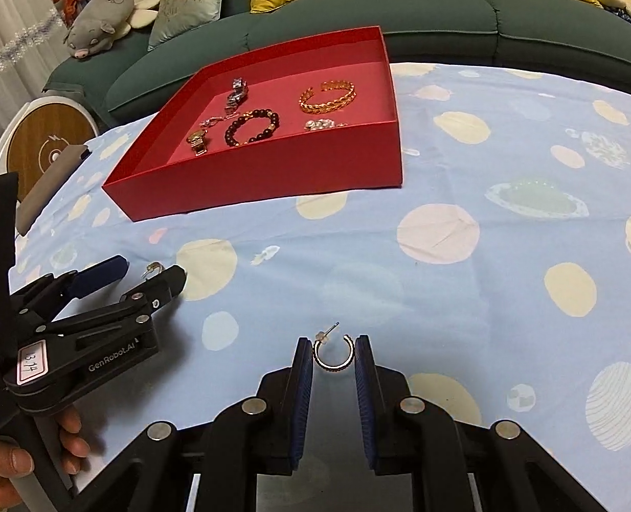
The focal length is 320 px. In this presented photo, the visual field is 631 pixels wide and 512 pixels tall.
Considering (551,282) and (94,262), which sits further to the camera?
(94,262)

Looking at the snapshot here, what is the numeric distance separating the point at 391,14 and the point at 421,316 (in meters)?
0.820

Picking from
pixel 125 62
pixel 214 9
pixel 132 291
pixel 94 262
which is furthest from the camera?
pixel 125 62

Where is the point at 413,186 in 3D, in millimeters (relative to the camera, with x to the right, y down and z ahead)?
(63, -46, 194)

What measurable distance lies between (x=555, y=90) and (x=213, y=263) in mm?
373

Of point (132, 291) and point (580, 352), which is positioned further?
point (132, 291)

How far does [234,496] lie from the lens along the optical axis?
0.048 m

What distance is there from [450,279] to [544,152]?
14.3 cm

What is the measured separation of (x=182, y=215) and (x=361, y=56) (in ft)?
0.905

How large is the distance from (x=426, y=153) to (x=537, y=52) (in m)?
0.764

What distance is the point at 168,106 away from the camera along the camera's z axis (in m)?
0.297

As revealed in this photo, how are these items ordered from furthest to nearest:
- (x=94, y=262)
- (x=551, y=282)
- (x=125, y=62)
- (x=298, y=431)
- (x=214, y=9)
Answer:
(x=125, y=62)
(x=214, y=9)
(x=94, y=262)
(x=551, y=282)
(x=298, y=431)

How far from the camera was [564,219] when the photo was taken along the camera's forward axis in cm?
14.9

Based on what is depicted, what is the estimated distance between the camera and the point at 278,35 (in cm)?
72.5

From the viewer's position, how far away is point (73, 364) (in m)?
0.097

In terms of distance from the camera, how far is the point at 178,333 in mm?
176

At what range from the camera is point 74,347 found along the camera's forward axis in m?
0.104

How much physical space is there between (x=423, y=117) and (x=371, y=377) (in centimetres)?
22.3

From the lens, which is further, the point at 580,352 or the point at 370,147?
the point at 370,147

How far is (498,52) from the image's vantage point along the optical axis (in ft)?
2.017

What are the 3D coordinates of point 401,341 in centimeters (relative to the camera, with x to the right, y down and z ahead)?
(4.0, 4.0, 14.0)

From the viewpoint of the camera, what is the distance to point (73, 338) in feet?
0.355

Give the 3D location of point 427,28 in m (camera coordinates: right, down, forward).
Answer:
(0.274, -0.584, 0.610)
